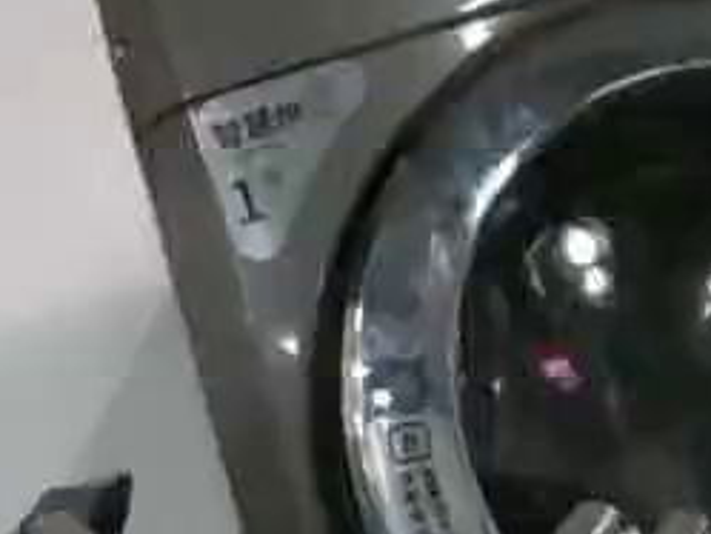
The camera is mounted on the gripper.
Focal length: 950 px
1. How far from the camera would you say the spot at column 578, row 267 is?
68.2 cm
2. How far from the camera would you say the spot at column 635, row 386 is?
67.2 cm
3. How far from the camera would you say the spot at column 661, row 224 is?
70.8 cm
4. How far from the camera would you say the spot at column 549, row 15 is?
70.1 cm
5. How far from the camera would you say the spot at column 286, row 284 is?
63.7 cm
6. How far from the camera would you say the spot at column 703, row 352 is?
69.0 cm
